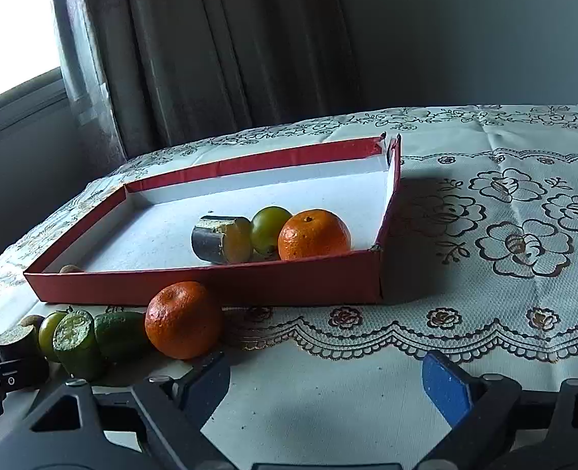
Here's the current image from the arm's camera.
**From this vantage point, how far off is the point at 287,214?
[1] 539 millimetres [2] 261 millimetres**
2

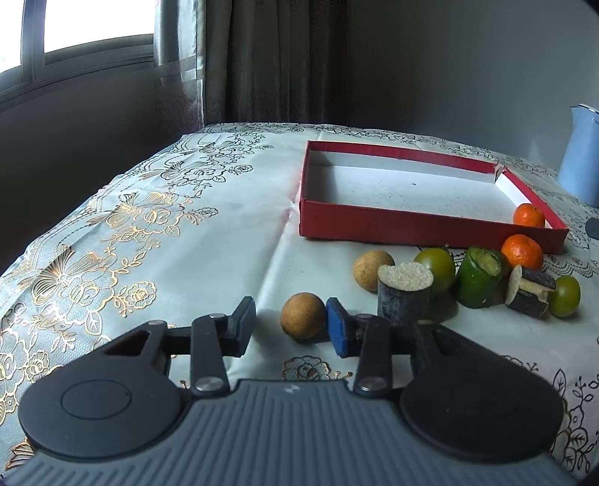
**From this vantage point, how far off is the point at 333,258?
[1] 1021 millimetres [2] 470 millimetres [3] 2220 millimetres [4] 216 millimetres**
4

